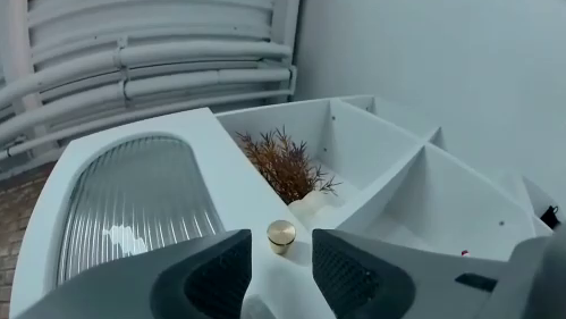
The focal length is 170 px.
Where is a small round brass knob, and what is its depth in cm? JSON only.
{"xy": [281, 235], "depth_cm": 11.5}
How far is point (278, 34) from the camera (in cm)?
124.5
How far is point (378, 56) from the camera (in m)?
0.778
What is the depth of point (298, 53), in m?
1.297
